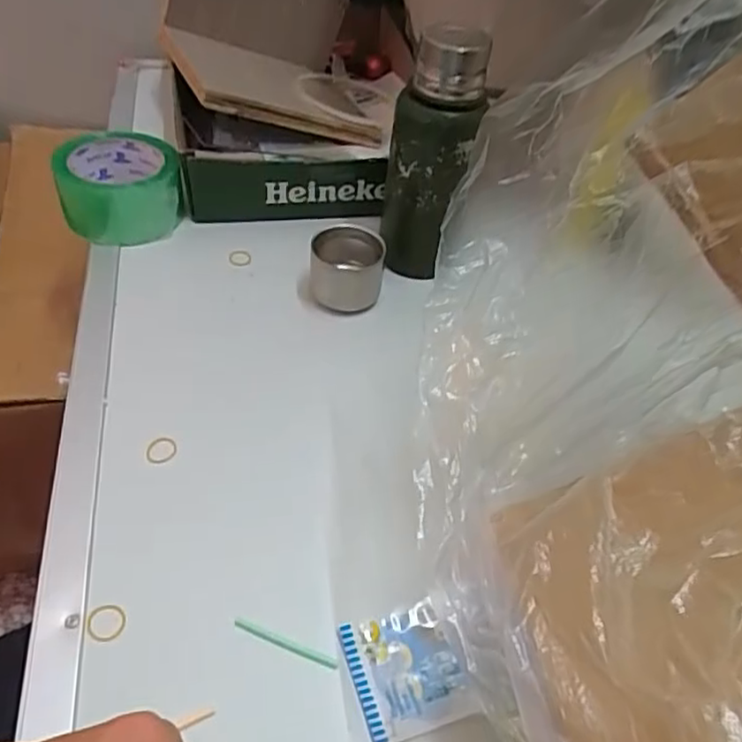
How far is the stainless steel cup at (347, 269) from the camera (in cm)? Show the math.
Opposite edges: (347, 224), (347, 314)
True size ≈ 7.5 cm
Size in the image = 314 − 224 = 90 px
Focal length ≈ 650 px
Depth = focal length × true size ÷ size in the image = 650 × 7.5 ÷ 90 = 54.2 cm
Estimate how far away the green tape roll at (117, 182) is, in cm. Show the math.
Opposite edges: (55, 188), (182, 188)
True size ≈ 11.2 cm
Size in the image = 182 − 55 = 127 px
Depth = focal length × true size ÷ size in the image = 650 × 11.2 ÷ 127 = 57.3 cm
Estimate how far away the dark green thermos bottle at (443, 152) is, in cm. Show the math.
Opposite edges: (466, 28), (389, 269)
True size ≈ 20.3 cm
Size in the image = √((466 − 389)² + (269 − 28)²) = 253 px
Depth = focal length × true size ÷ size in the image = 650 × 20.3 ÷ 253 = 52.2 cm
